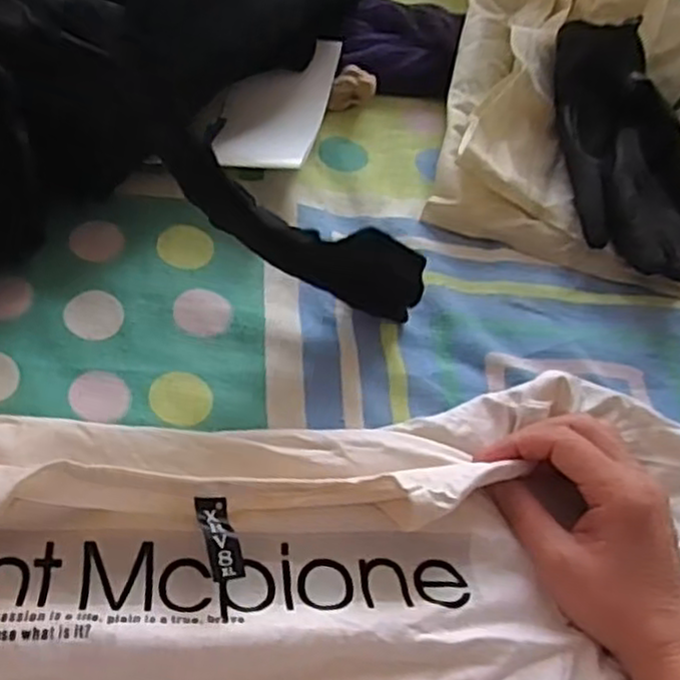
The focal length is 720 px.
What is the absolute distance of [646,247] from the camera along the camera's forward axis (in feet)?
1.64

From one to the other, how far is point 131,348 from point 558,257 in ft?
0.93

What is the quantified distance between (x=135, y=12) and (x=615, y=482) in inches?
14.54

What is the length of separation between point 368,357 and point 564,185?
0.668ft

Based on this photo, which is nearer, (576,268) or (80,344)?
(80,344)

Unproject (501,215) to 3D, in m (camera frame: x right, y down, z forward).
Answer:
(0.097, -0.077, 0.505)

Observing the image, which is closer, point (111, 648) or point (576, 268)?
point (111, 648)

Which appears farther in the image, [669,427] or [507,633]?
[669,427]

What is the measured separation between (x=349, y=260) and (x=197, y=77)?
0.17m

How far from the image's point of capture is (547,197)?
0.52m

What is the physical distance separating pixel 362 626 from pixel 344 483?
0.229 feet

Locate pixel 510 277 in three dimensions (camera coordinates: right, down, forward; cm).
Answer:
(10.3, -3.7, 50.3)

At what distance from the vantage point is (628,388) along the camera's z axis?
18.74 inches

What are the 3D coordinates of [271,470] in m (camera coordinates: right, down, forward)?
(-0.037, 0.068, 0.366)

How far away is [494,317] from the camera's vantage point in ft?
1.58

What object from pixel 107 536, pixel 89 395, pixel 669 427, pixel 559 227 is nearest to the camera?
pixel 107 536

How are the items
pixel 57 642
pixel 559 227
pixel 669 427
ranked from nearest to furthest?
pixel 57 642, pixel 669 427, pixel 559 227

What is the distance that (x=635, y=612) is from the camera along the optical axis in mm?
362

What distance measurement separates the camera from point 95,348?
1.348 ft

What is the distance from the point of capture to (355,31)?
0.56m

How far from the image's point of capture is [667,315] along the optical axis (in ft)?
1.69

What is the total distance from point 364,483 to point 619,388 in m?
0.19

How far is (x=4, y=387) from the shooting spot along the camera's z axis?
38.1 cm
